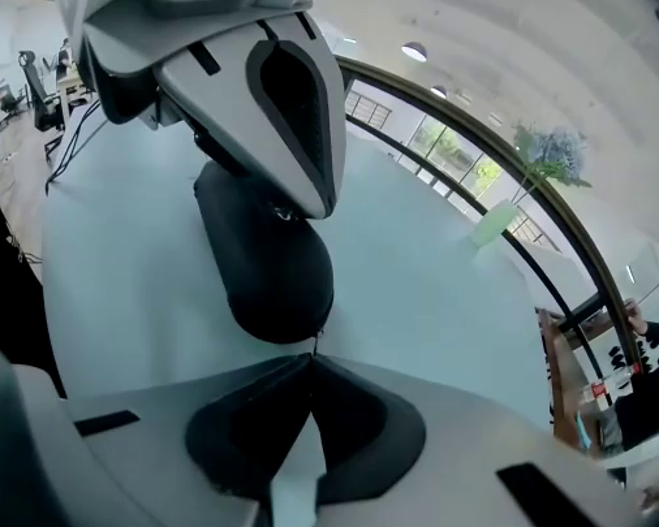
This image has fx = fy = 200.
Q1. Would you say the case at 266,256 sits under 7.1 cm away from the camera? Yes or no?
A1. No.

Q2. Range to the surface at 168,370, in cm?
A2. About 8.0 cm.

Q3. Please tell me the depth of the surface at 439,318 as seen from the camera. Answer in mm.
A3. About 196 mm.

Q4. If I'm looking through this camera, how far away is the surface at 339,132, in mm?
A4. About 99 mm.

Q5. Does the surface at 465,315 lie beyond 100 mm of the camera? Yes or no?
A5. Yes.

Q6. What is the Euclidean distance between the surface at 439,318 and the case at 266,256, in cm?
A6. About 19.2 cm.

